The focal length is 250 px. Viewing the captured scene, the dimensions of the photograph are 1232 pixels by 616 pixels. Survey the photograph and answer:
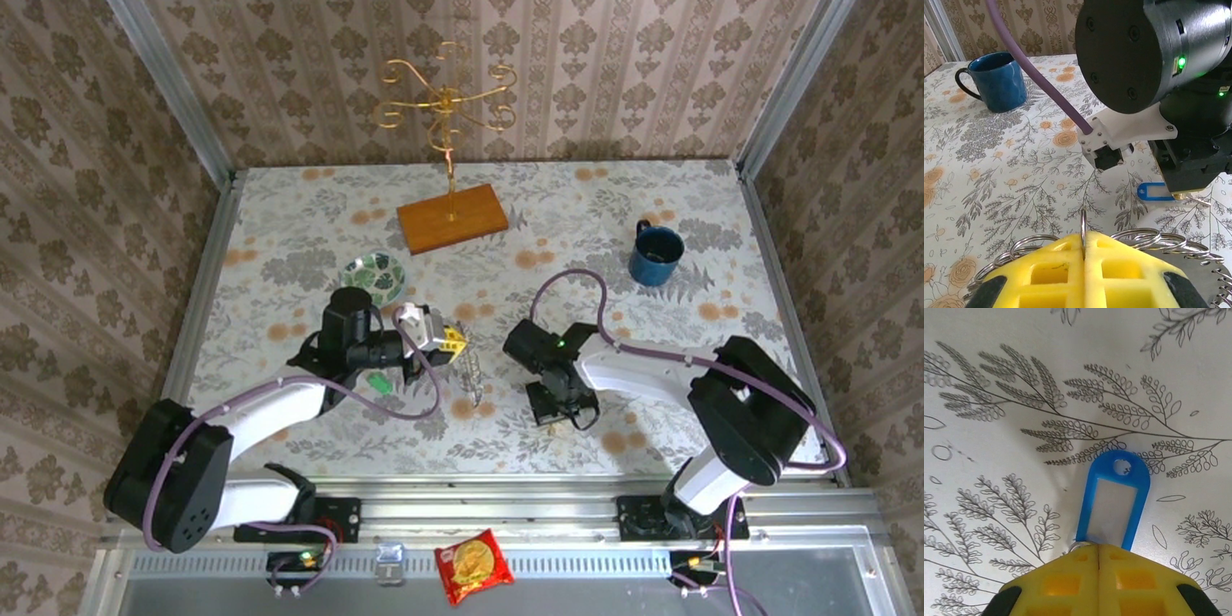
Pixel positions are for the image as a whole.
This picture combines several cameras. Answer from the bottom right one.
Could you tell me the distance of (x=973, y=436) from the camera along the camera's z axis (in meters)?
0.087

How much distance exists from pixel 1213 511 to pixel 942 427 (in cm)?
10.4

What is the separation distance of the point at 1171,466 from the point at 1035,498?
5.2cm

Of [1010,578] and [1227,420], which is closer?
[1227,420]

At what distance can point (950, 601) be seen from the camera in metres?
0.118

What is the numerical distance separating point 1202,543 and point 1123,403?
2.70 inches

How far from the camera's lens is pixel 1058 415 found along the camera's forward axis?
0.083m

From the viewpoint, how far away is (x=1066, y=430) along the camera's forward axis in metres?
0.085

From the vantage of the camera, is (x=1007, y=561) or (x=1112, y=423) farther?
(x=1007, y=561)

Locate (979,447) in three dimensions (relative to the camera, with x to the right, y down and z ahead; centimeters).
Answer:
(-3.4, -0.5, 8.9)

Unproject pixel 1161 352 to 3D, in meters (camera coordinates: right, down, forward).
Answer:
(0.026, -0.033, 0.075)

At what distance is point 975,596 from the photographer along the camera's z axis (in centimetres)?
11.7

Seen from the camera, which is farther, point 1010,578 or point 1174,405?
point 1010,578

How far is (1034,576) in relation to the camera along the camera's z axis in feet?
0.226

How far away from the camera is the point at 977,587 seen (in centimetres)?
11.4

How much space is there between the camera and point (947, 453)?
0.296ft

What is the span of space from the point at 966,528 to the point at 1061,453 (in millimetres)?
50

